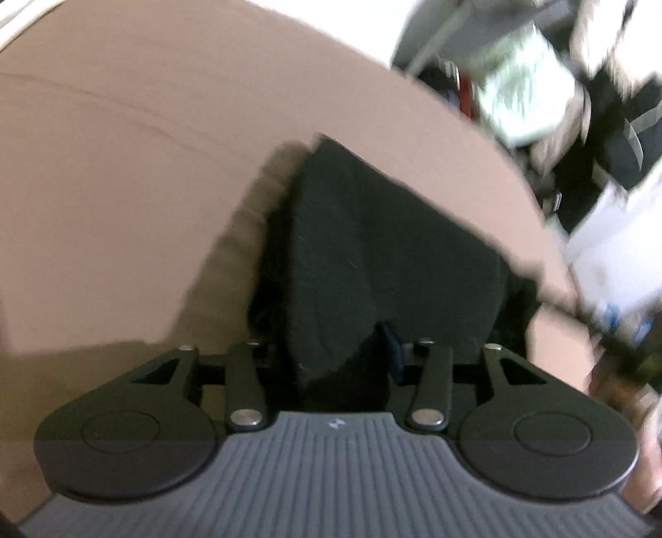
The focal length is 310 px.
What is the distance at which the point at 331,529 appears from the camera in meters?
0.04

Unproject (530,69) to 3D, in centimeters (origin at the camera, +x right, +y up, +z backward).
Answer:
(66.2, 64.9, -74.2)

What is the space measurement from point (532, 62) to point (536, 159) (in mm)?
420

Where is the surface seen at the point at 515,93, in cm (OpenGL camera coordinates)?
(63.5, 59.2, -83.9)

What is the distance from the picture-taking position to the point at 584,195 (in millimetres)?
1193

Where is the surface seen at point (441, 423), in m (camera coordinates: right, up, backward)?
(0.024, -0.036, -0.061)

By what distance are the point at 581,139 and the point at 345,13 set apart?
1.07 meters

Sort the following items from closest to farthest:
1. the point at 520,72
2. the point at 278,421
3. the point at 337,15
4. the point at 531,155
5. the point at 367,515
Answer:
the point at 367,515
the point at 278,421
the point at 337,15
the point at 520,72
the point at 531,155

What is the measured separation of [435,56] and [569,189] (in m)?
1.05

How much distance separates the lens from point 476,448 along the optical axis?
0.168ft

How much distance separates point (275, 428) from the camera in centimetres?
6.2

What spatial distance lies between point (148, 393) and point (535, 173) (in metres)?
1.42

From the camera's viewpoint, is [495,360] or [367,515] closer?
[367,515]

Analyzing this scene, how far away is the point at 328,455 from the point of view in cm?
5.4

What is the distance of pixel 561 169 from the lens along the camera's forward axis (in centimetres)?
116.4

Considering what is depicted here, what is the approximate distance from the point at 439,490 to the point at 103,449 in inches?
2.69

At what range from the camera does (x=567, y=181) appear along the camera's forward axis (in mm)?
1220

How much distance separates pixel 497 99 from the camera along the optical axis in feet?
2.90

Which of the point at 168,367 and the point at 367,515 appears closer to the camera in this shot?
the point at 367,515

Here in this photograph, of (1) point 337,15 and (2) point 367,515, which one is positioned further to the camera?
(1) point 337,15

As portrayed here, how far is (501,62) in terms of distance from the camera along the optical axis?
2.537ft

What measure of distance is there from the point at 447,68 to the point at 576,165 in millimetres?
837

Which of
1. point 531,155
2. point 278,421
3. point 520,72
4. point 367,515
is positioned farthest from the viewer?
point 531,155
